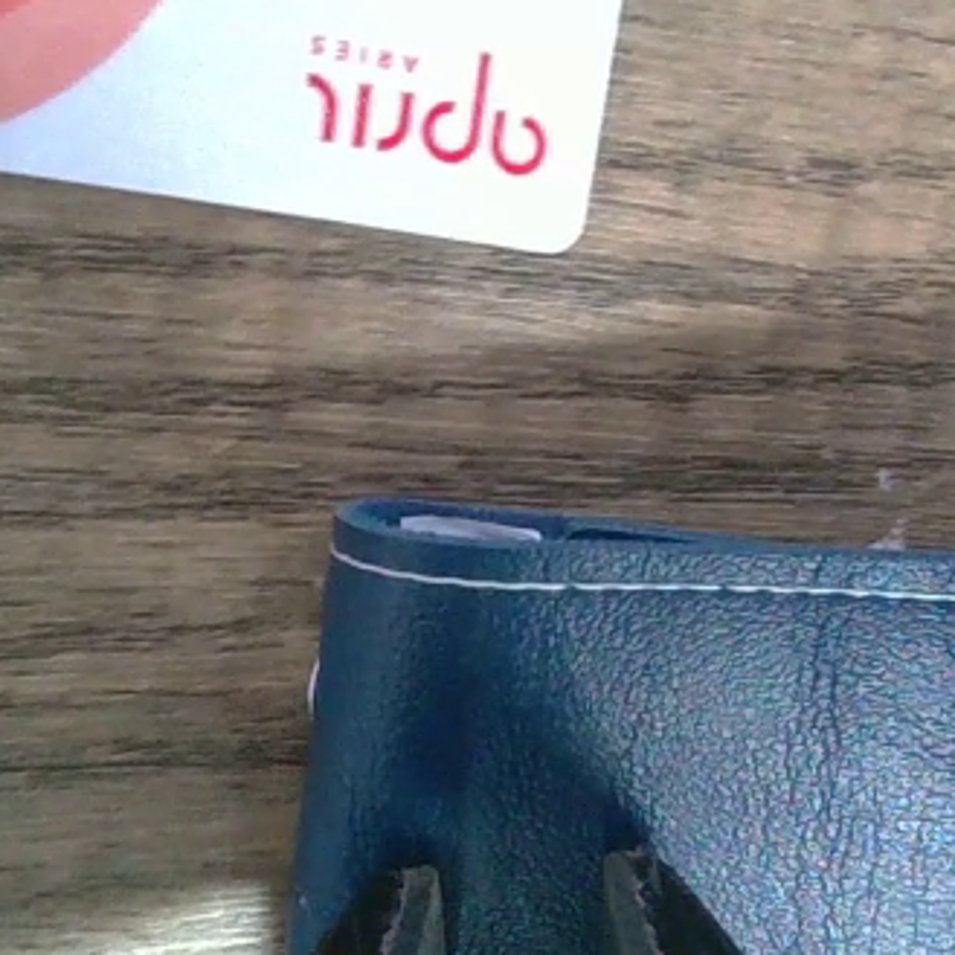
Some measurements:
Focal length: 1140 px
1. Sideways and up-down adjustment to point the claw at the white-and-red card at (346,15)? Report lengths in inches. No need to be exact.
Roughly 1 in left and 3 in up.
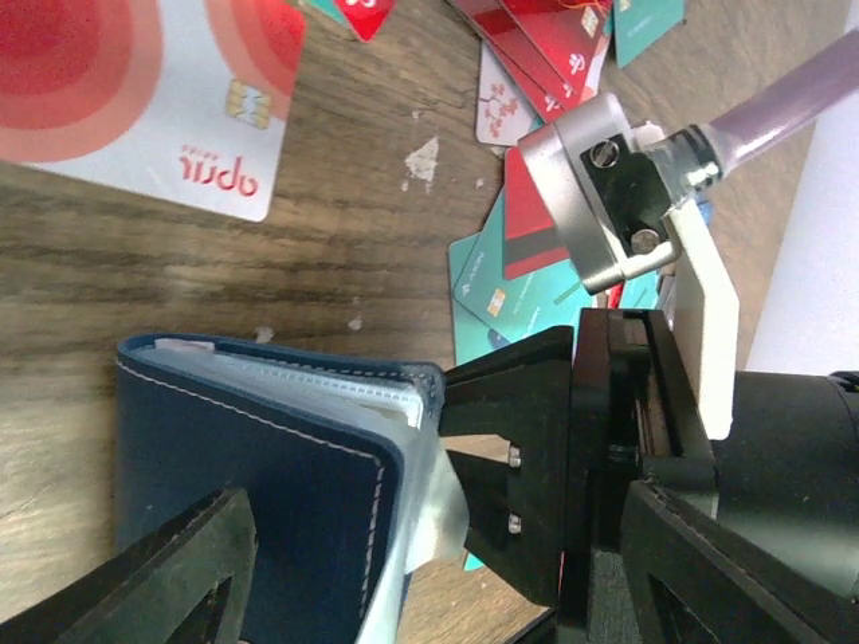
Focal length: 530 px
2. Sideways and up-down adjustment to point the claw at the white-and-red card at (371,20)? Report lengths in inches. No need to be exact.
Roughly 1 in left and 3 in up.
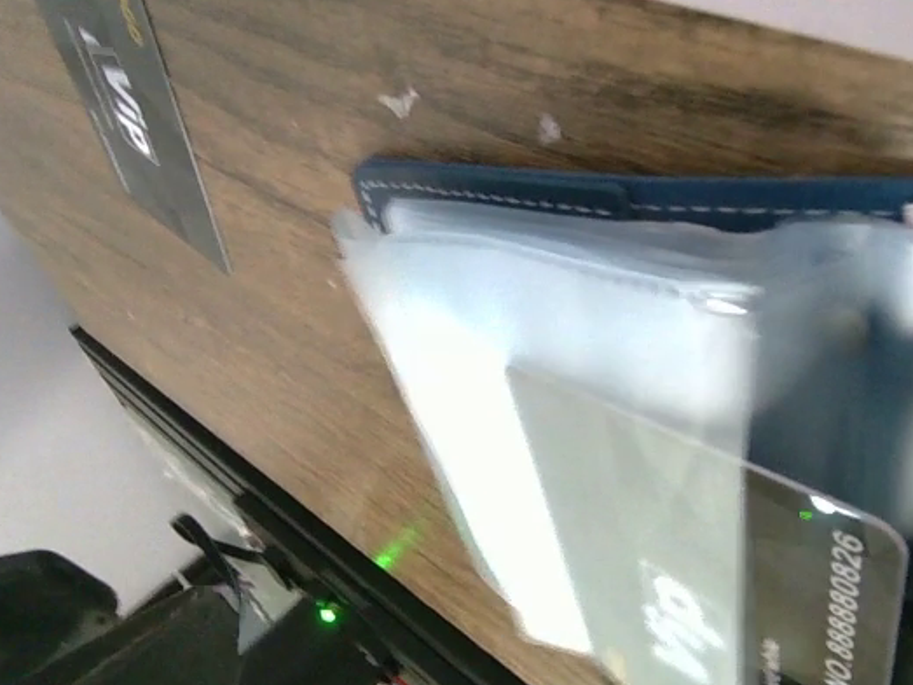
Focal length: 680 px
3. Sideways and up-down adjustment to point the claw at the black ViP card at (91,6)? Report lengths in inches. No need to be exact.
Roughly 4 in left and 3 in up.
